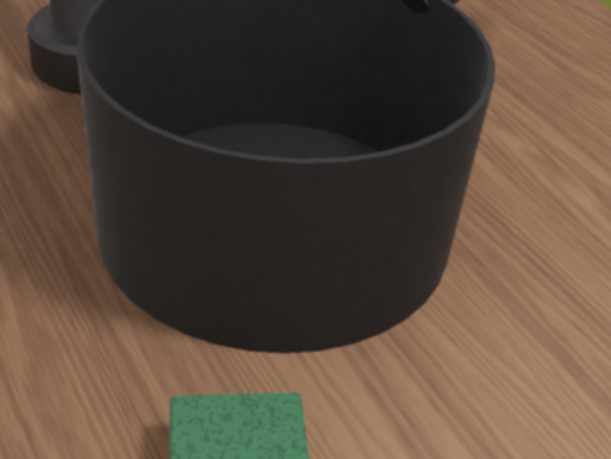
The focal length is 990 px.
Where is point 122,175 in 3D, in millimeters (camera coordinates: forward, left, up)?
(440, 82, 24)

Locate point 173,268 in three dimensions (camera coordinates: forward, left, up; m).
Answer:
(0.453, 0.061, -0.018)

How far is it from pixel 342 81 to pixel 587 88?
0.199 meters

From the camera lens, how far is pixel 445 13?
0.519 meters

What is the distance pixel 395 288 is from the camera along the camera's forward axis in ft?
1.544

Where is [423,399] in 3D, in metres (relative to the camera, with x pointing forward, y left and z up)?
(0.458, -0.054, -0.079)

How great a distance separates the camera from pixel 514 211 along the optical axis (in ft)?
1.879

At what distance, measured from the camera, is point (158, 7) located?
21.03 inches

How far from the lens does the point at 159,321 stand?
0.483 m

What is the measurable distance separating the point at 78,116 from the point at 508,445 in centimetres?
33.3

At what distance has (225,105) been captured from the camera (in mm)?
601

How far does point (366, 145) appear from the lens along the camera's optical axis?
605 millimetres

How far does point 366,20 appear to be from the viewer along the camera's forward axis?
1.838 feet

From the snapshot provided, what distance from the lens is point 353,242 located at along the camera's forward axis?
43.3 cm
